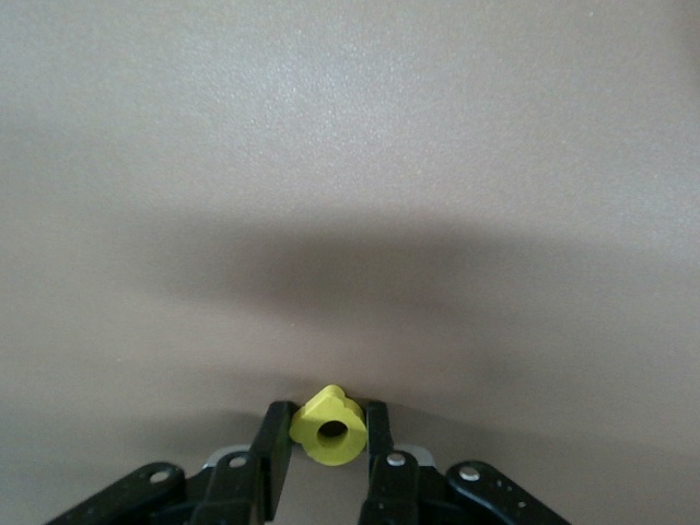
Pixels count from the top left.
### What's the 3D distance point <45, 399> to point <280, 109> in cm? Tell me briefly.
Just about 13.6 centimetres.

### Where along the depth axis is point <388, 290>, counting from the camera in cm? Answer in a sentence.
Its depth is about 14.7 centimetres.

### If I'm looking through this camera, how far away is point <101, 79> in cm? Answer in a sentence.
Its depth is about 13.3 centimetres.

### Is point <438, 467> in excess of 30 centimetres from the lens?
No

### closer one? point <280, 109> / point <45, 399>
Tell me briefly.
Should be point <280, 109>.

### What's the camera's distance to point <55, 446> in cm? Answer in a sentence.
The camera is 15.9 centimetres from point <55, 446>.

